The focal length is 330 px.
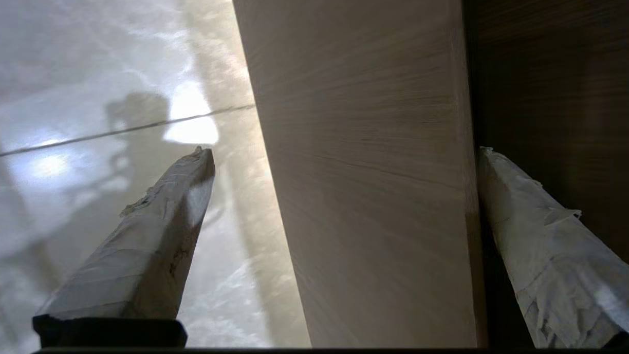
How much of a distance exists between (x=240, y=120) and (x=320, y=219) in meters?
0.343

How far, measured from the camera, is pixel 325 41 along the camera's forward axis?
162mm

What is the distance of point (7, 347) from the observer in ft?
1.527

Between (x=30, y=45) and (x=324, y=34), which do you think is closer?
(x=324, y=34)

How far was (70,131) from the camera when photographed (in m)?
0.448

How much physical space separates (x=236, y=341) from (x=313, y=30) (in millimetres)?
557

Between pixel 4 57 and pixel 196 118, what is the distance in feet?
0.763

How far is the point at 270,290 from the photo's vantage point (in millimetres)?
576

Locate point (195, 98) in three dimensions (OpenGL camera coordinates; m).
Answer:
(-0.177, 0.117, -0.498)

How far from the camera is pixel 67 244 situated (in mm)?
464

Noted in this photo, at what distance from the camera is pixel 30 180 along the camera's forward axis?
44.0cm

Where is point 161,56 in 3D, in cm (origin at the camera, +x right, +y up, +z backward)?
(-21.7, 17.1, -47.6)

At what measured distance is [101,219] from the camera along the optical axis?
1.553 ft

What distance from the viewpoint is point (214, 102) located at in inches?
20.07

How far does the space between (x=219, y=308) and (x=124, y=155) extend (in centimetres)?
28.4

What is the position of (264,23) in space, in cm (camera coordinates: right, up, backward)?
(-3.4, 10.6, -23.1)

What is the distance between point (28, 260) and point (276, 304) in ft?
1.206

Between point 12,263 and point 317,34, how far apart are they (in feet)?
1.743

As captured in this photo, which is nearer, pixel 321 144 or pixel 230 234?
pixel 321 144

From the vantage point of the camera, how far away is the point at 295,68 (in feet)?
0.656
